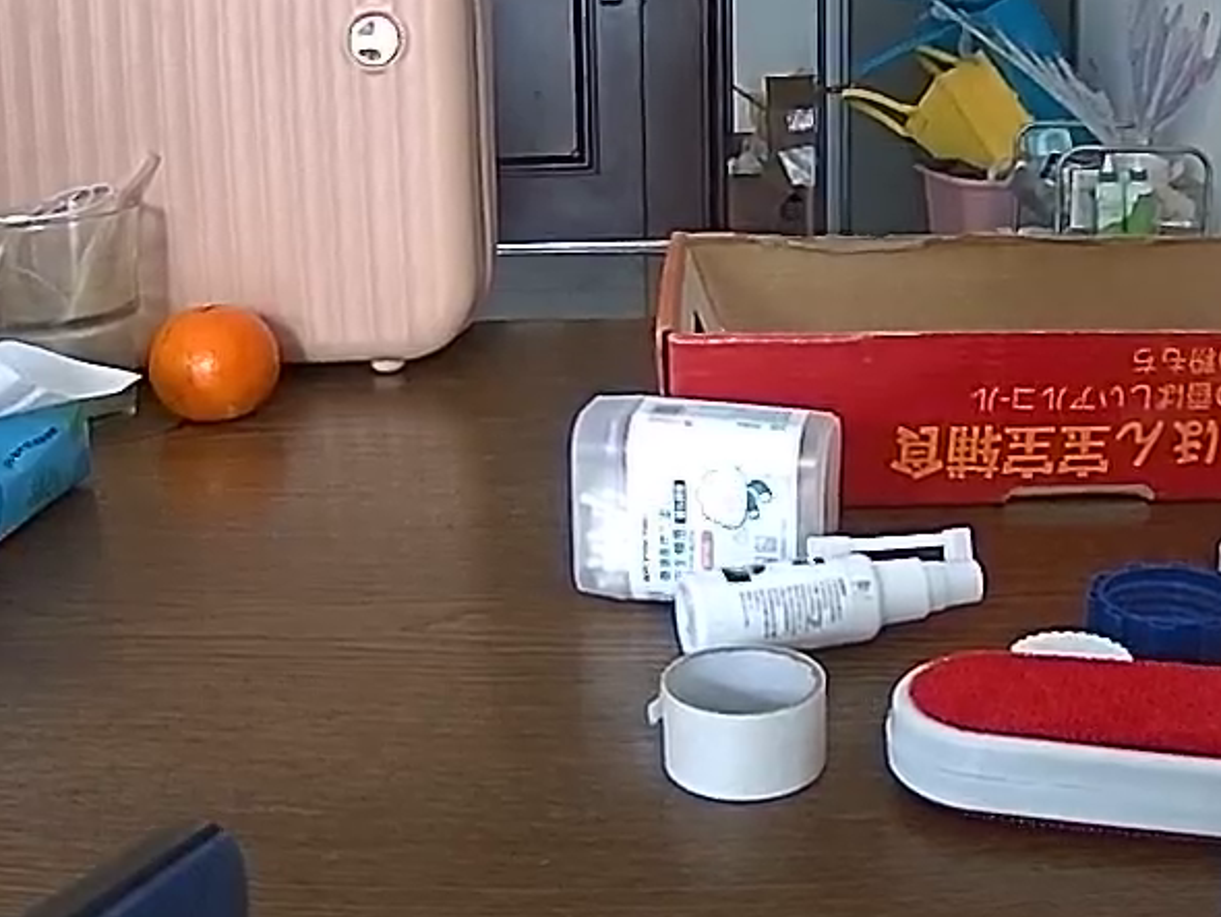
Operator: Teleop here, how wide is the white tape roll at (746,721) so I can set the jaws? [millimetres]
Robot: 44
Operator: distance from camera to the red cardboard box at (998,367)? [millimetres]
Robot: 584
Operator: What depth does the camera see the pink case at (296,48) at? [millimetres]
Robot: 741
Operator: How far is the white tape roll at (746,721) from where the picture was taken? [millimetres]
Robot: 394
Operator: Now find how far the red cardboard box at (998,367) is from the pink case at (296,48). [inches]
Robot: 15.6
